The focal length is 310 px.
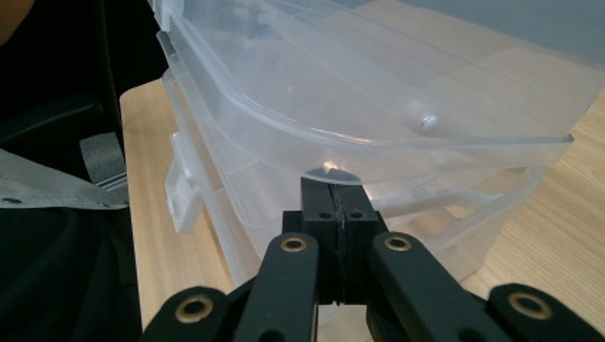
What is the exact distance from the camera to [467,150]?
12.7 centimetres

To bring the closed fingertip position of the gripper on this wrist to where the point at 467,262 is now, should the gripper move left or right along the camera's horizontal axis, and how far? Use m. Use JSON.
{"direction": "right", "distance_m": 0.109}

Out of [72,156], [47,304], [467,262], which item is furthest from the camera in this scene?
[72,156]

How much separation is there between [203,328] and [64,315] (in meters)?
0.282

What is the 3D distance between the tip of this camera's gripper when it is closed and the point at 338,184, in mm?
13

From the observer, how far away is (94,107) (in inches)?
18.05

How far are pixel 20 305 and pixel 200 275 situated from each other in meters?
0.134

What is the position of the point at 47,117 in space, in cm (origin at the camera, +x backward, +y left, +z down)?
(-43.2, 35.7, -7.5)

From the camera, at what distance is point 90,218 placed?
14.30 inches

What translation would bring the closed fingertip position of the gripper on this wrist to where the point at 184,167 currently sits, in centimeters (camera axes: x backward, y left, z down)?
(-11.1, 9.3, -0.9)

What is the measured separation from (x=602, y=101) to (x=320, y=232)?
1.449 feet

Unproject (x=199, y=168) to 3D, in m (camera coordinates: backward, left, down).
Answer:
(-0.222, 0.074, -0.002)

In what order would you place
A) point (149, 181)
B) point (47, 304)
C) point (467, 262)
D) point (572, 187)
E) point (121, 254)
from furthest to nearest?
point (149, 181) → point (121, 254) → point (572, 187) → point (47, 304) → point (467, 262)

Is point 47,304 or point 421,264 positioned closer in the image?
point 421,264

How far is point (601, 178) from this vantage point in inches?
10.95

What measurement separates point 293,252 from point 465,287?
0.709 ft

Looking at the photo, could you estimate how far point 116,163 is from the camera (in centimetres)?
150.8

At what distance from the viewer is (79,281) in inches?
10.78

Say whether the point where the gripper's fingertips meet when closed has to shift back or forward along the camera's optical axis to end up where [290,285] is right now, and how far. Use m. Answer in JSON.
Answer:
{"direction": "back", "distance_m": 0.055}

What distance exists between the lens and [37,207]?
329mm

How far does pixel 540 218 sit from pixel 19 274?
17.25 inches

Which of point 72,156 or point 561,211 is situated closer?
point 561,211

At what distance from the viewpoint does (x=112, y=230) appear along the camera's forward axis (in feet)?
1.185

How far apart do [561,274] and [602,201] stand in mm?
90

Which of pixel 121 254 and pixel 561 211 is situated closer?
pixel 561 211

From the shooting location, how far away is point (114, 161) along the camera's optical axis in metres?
1.512

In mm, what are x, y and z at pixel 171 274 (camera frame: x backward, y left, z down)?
(-278, 117, 93)
